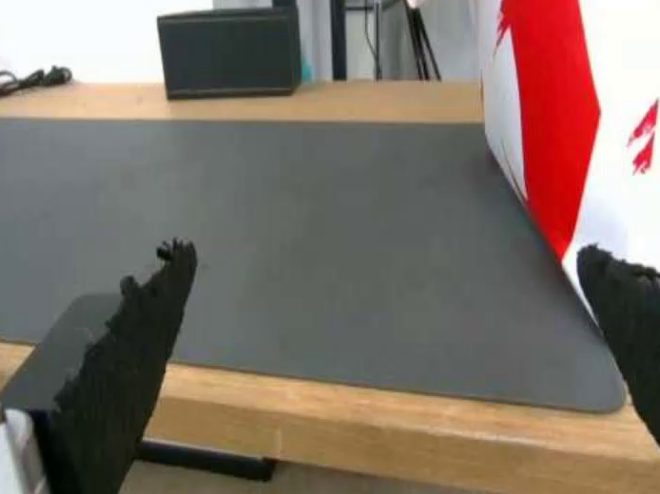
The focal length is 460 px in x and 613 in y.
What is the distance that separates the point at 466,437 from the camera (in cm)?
18.0

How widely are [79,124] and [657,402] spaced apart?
0.69 metres

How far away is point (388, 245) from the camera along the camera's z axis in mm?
307

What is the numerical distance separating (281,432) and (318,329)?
51mm

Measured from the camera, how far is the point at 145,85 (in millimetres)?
902

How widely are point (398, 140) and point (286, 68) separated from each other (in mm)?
285

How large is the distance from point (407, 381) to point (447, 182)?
217mm

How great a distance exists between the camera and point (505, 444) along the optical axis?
17.7cm

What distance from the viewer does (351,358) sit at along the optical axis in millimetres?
220

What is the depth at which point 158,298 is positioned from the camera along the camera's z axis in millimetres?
114

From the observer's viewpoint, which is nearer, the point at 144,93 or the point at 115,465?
the point at 115,465

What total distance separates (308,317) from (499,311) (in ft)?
0.33

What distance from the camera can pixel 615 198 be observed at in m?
0.20

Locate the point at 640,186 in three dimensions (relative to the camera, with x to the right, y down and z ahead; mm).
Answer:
(134, -19, 193)

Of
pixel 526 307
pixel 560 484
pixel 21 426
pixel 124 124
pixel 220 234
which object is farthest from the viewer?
pixel 124 124

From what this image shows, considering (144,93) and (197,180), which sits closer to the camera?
(197,180)

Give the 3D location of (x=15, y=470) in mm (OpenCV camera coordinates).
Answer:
(-45, 24, 68)

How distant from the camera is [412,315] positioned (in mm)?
244

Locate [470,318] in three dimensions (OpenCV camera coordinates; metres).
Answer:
(0.074, 0.028, 0.239)

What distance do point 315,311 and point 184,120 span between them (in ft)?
1.48

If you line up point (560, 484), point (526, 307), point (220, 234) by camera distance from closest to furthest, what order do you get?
point (560, 484) → point (526, 307) → point (220, 234)

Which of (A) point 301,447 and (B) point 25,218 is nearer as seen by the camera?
(A) point 301,447

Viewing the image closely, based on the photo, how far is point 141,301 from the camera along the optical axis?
0.348 feet
